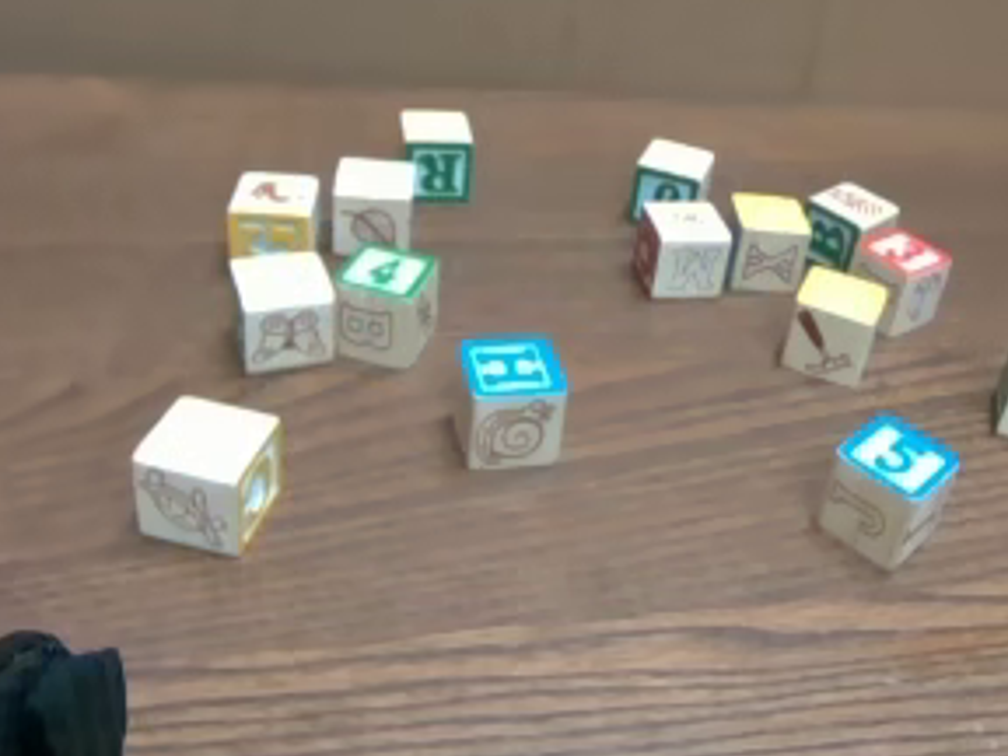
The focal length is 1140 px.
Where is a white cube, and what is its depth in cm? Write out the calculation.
Pixel: (204, 460)
Edge pixels: (133, 456), (279, 493)
Size in pixels = √((279 − 133)² + (493 − 456)²) = 151 px
Actual size ≈ 4.3 cm
Depth = focal length × actual size ÷ size in pixels = 1140 × 4.3 ÷ 151 = 32.5 cm
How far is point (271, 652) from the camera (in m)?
0.30
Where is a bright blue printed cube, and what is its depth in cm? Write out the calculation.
Pixel: (890, 488)
Edge pixels: (853, 547), (919, 431)
Size in pixels = √((919 − 853)² + (547 − 431)²) = 133 px
Actual size ≈ 4.2 cm
Depth = focal length × actual size ÷ size in pixels = 1140 × 4.2 ÷ 133 = 36.0 cm
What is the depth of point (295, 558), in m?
0.33
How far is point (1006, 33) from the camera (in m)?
0.70
